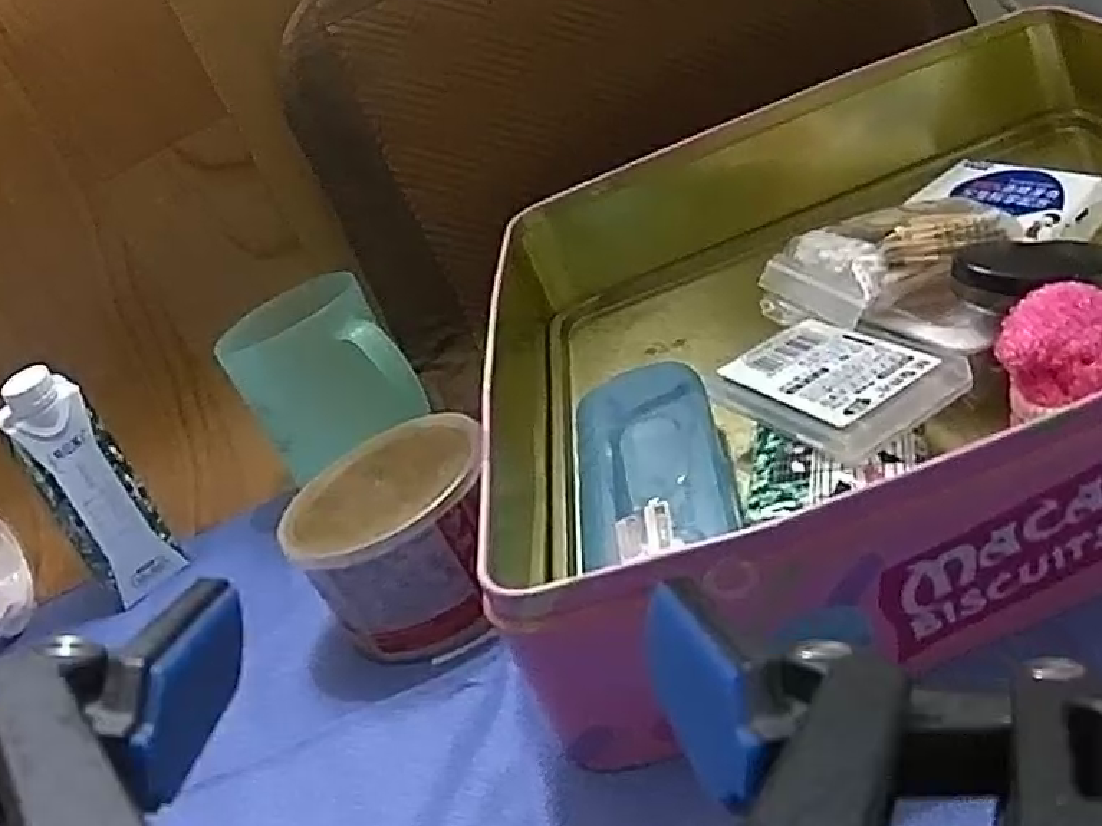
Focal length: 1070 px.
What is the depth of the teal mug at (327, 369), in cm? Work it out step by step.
Real size ≈ 6.7 cm
Opposite edges: (254, 416), (385, 333)
Size in pixels = sqrt((385 - 254)^2 + (416 - 333)^2) = 155 px
Distance from the camera = focal length * real size / size in pixels = 1070 * 6.7 / 155 = 46.3 cm
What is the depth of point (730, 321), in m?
0.406
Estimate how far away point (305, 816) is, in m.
0.265
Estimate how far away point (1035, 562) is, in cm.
18.4
